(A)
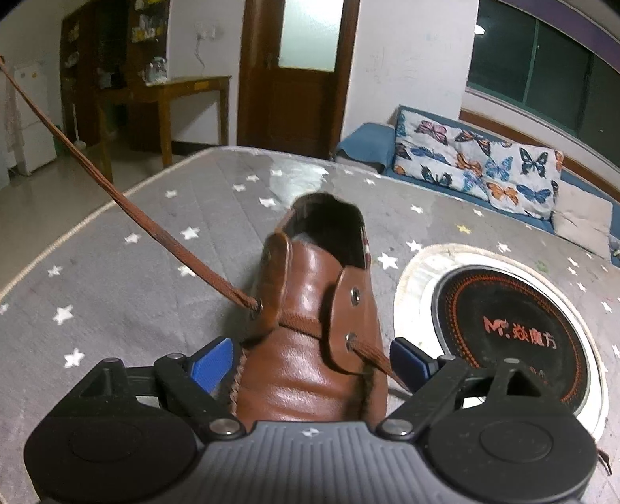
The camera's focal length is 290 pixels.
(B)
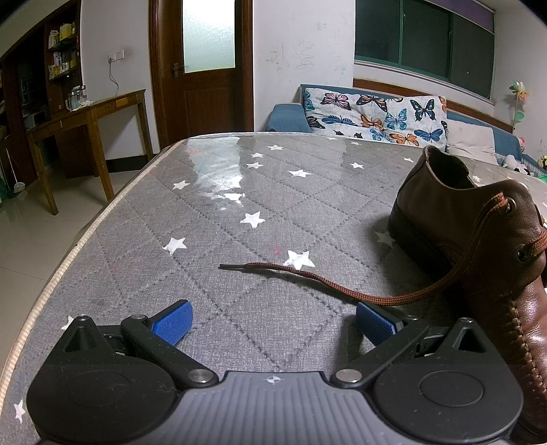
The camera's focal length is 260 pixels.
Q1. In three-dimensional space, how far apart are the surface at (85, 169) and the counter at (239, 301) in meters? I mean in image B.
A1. around 2.84 metres

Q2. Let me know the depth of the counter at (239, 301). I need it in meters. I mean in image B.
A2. around 0.16 metres

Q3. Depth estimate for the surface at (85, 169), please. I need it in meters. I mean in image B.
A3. around 2.05 metres

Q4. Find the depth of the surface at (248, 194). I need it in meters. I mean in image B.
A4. around 0.28 metres

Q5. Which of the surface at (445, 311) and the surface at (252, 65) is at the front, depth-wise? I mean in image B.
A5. the surface at (445, 311)

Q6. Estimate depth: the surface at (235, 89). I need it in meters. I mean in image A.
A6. around 2.07 metres

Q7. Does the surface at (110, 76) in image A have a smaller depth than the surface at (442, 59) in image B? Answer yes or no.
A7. no

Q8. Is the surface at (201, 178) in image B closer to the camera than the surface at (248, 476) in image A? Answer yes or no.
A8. no

